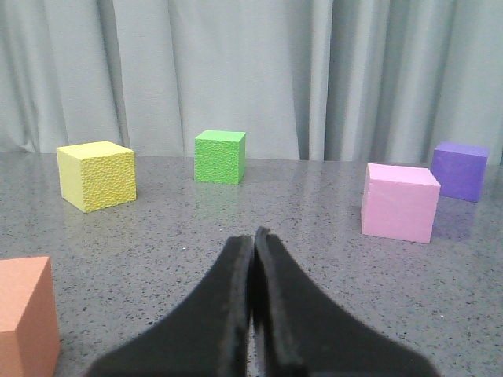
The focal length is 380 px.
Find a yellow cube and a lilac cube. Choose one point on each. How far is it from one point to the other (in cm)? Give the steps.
Yellow cube: at (97, 170), depth ≈ 40.9 cm
Lilac cube: at (458, 165), depth ≈ 49.1 cm
Gap across the image ≈ 42.5 cm
Depth gap = 49.1 - 40.9 = 8.2 cm
Straight-line distance = √(gap across the image² + depth gap²) = √(42.5² + 8.2²) = 43.3 cm
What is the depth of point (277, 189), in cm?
50.6
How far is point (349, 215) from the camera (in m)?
0.432
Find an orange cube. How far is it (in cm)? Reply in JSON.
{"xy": [28, 321], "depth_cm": 17.1}
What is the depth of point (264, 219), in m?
0.413
